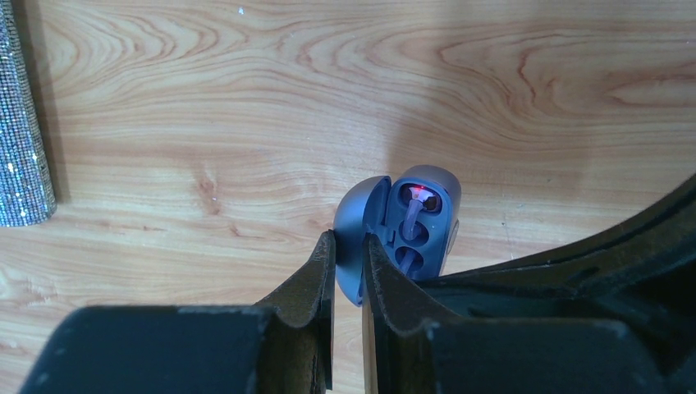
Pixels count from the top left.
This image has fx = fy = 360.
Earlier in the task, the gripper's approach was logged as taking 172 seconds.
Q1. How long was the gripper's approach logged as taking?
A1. 172 seconds

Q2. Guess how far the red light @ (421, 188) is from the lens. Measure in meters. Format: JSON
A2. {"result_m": 0.138}

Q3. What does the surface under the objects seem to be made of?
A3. It seems to be made of wood, or a material with a wood-grain finish.

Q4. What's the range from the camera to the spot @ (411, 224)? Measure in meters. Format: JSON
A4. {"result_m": 0.141}

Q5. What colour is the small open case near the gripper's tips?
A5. Blue

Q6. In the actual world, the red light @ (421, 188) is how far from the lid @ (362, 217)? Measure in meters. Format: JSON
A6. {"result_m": 0.026}

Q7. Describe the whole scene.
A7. A dark gripper reaches in from the bottom of the view towards a small open case on a flat surface with a wood-grain pattern. A sparkly, stud-covered object lies at the left edge, and a dark shape extends in from the right.

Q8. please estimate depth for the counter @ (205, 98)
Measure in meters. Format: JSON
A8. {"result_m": 0.218}

